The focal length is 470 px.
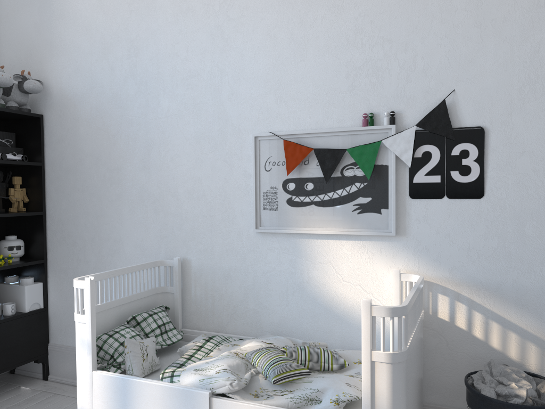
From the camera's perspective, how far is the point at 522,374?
1806mm

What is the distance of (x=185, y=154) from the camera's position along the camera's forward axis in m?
2.56

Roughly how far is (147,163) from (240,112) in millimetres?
638

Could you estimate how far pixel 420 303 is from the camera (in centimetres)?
192

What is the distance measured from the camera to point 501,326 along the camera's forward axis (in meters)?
1.97

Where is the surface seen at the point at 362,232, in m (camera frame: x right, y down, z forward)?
(0.41, 0.11, 2.16)

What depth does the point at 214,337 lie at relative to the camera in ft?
7.30

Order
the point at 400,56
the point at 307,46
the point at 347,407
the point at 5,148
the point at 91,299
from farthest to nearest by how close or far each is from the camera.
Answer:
the point at 5,148
the point at 307,46
the point at 400,56
the point at 91,299
the point at 347,407

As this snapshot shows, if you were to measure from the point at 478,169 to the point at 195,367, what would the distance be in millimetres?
1429

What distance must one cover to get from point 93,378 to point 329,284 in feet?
3.66

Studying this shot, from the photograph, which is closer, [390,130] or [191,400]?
[191,400]

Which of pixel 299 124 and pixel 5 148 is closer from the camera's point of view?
pixel 299 124

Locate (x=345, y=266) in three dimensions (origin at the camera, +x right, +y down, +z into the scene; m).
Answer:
(0.34, 0.27, 2.23)

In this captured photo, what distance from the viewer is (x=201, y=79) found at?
8.20 feet

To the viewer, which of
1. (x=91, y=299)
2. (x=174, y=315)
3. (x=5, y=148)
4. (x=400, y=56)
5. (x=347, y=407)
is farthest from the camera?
(x=5, y=148)

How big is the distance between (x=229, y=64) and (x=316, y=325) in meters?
1.38

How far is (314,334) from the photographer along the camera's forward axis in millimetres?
2301

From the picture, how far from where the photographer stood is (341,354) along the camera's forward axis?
1.99m

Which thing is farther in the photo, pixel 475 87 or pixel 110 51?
pixel 110 51

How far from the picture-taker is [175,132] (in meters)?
2.58

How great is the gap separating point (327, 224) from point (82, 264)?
5.19 feet

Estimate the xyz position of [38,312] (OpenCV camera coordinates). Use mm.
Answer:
(-1449, 644, 2924)

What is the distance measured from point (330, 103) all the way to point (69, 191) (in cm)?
170
